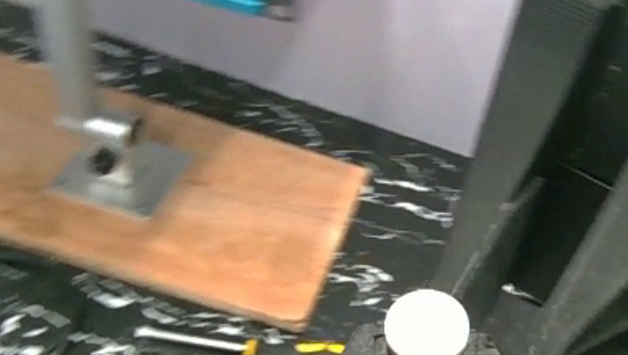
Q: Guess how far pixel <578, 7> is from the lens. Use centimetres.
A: 17.2 centimetres
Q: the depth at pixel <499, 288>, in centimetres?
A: 20.4 centimetres
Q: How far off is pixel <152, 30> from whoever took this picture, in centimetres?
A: 89.8 centimetres
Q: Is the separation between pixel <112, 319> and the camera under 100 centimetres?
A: yes
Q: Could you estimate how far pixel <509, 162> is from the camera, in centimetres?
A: 18.0 centimetres
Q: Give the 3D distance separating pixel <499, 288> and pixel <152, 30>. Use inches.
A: 30.0 inches
